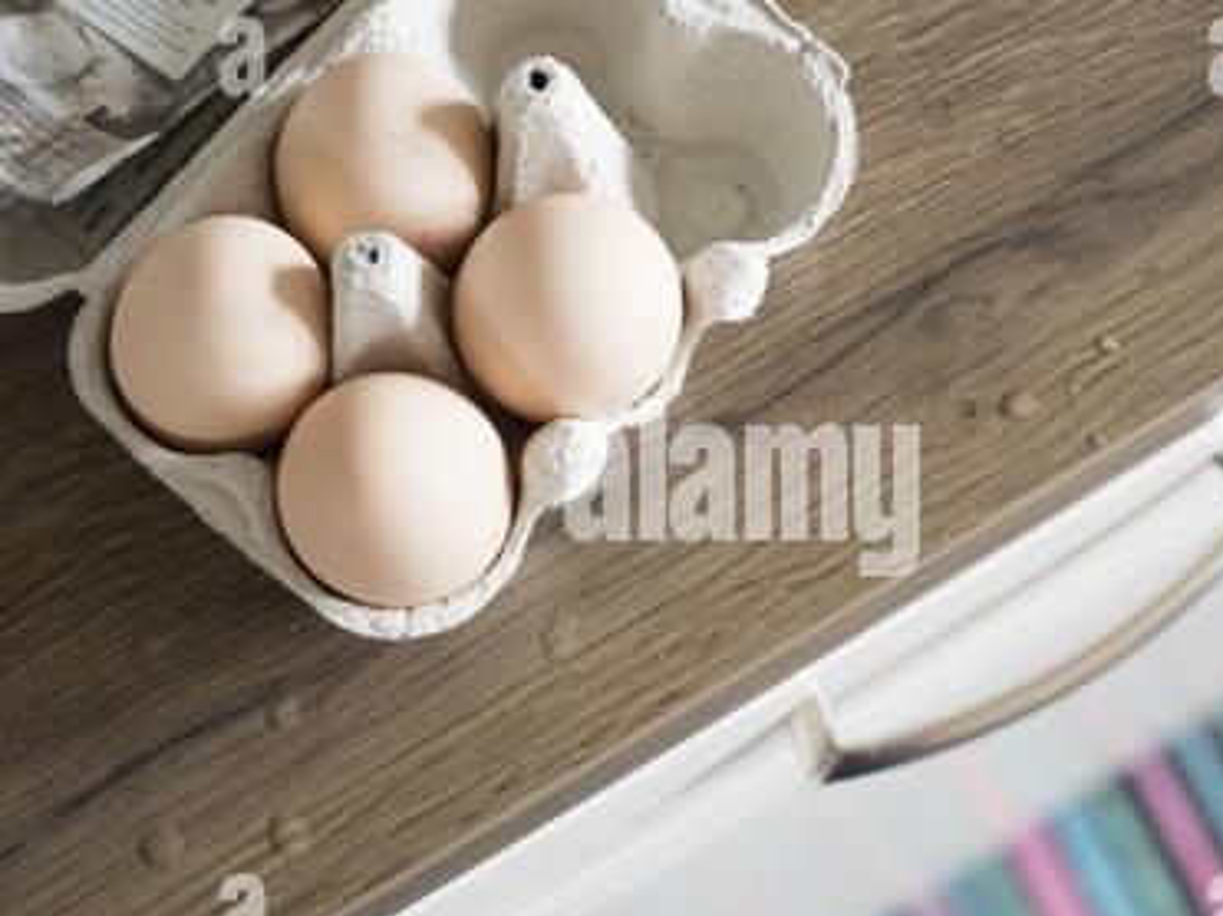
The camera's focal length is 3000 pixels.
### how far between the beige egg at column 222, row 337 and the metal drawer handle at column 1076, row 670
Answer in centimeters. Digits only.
20.9

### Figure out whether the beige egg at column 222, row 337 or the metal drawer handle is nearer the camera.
beige egg

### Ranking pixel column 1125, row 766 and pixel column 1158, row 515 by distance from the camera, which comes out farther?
pixel column 1125, row 766

